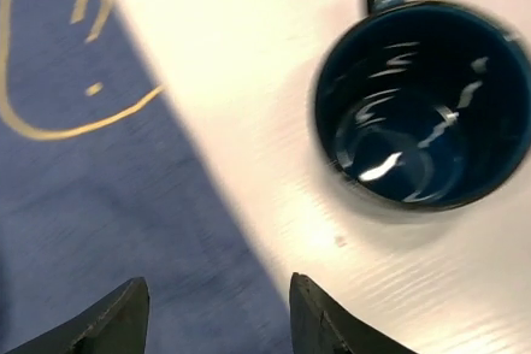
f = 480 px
cloth position in the image ... (28, 164)
